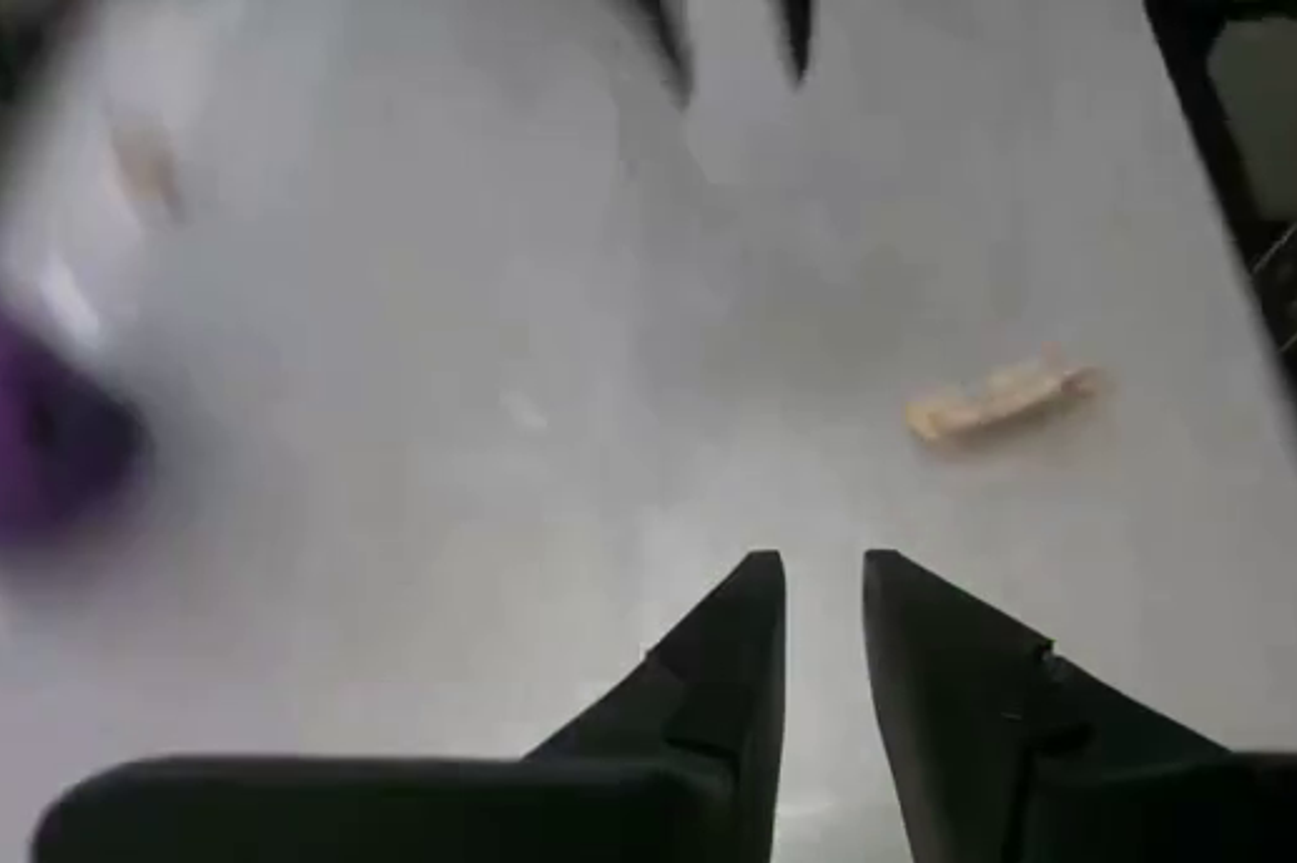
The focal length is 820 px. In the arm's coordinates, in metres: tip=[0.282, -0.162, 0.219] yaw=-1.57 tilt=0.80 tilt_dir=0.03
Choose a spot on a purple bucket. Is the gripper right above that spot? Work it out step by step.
Purple bucket: pixel (41, 440)
Going straight down, the gripper lands at: (796, 764)
Offset right in the image ≈ -0.339 m
Offset up in the image ≈ 0.138 m
Image right, in the arm's axes = (cos(yaw), sin(yaw)) = (cos(-1.57), sin(-1.57)) = (0.001, -1.000)
Image up, in the arm's axes = (-sin(yaw), cos(yaw)) = (1.000, 0.001)
Move = offset right · image right + offset up · image up = -0.339 · (0.001, -1.000) + 0.138 · (1.000, 0.001) = (0.138, 0.339) m
New position = tip + move = (0.282, -0.162) + (0.138, 0.339) = (0.420, 0.177) m
Distance to move = √(0.138² + 0.339²) = 0.366 m
Lined up (within 0.02 m)? 0.366 ≥ 0.02, so no
